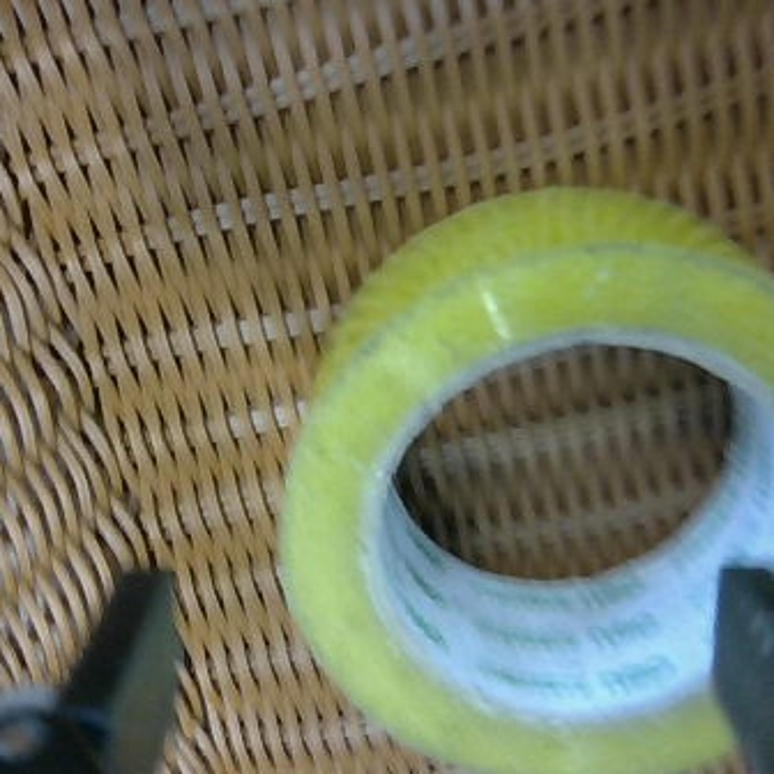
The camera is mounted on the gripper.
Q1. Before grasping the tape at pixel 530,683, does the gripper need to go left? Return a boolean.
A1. false

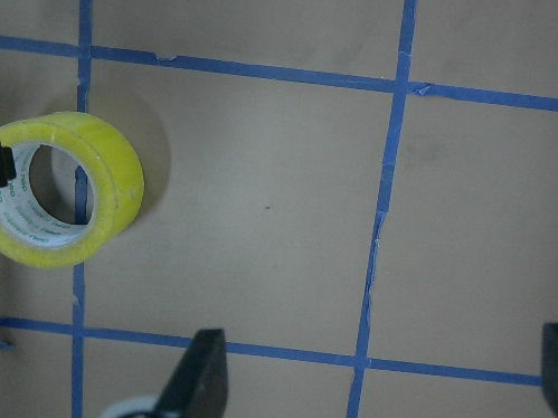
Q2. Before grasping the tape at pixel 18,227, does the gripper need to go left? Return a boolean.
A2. true

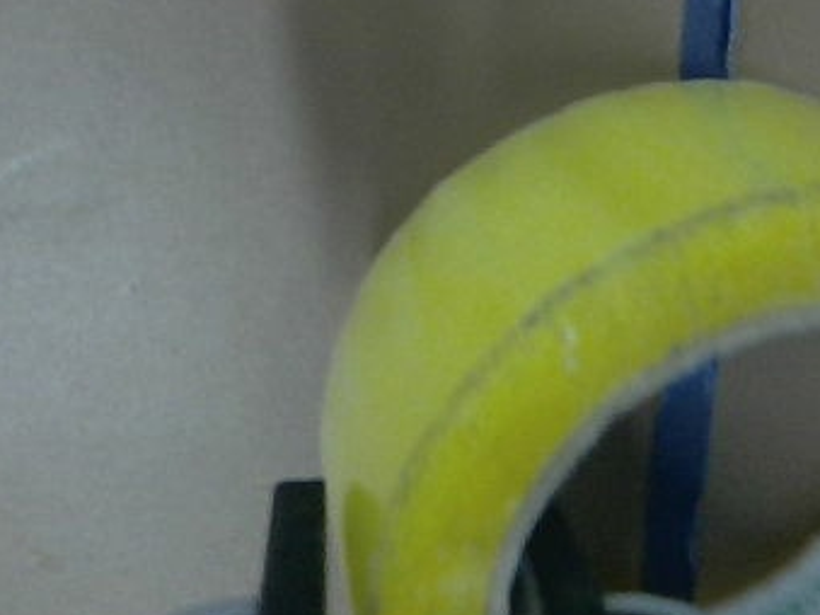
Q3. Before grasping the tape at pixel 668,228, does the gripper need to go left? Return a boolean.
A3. false

